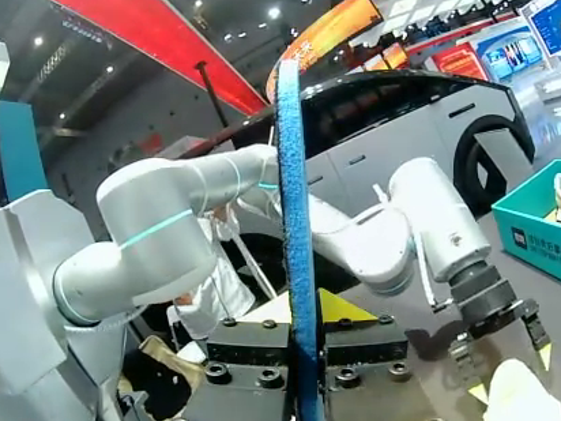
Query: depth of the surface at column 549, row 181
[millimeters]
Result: 558 mm.
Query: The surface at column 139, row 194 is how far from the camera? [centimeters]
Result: 34.1 cm.
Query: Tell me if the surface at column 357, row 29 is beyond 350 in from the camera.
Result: No.
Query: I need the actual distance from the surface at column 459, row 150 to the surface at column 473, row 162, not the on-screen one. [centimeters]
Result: 18.0 cm.
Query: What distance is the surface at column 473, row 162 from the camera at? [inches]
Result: 88.2 in.
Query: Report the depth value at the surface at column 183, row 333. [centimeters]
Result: 221.2 cm.
